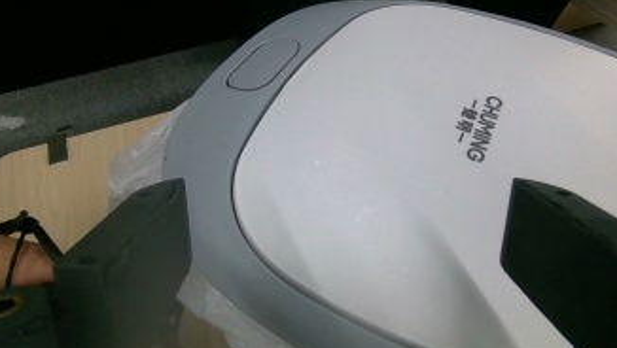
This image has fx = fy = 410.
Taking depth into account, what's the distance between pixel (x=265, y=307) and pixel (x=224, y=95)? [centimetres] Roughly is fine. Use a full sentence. The direct distance between pixel (x=265, y=307) and pixel (x=224, y=95) works out to 9 cm.
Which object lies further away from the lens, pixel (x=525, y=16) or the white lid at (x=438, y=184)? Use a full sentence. Checking pixel (x=525, y=16) against the white lid at (x=438, y=184), the farther from the camera turns out to be pixel (x=525, y=16).
